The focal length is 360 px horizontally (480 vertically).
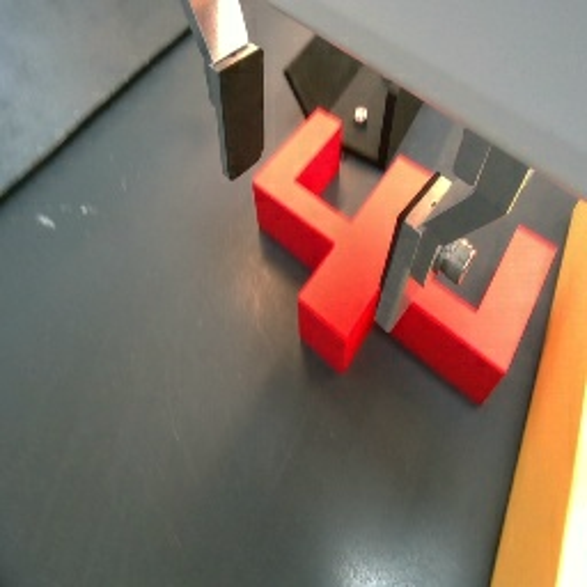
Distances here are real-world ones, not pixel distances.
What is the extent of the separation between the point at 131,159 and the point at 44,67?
0.090 metres

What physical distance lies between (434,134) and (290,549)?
0.790ft

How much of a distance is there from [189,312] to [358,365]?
103mm

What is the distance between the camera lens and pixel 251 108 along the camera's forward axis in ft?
0.490

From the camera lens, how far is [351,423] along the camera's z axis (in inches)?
7.19

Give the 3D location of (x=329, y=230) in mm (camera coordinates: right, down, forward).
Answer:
(24, -27, 199)

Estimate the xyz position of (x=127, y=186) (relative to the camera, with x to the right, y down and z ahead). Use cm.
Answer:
(-12.0, -6.2, 27.0)

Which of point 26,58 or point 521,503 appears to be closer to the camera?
point 521,503

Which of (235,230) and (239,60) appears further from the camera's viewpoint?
(235,230)

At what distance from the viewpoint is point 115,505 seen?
17.2 cm

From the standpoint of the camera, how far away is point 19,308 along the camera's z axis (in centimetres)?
22.6

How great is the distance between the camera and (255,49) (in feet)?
0.452

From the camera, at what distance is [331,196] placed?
253mm

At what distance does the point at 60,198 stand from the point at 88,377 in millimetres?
125

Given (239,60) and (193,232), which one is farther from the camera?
(193,232)

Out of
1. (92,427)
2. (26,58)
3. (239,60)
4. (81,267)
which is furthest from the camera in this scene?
(26,58)

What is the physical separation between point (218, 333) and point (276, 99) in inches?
6.86

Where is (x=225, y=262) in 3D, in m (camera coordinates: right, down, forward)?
(-0.039, -0.016, 0.233)

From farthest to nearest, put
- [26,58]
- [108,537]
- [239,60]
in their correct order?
[26,58], [108,537], [239,60]

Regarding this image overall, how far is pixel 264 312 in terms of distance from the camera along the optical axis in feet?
0.703

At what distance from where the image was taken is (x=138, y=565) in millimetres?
160

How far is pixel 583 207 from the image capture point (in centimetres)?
21.3

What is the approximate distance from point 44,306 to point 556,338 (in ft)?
0.958
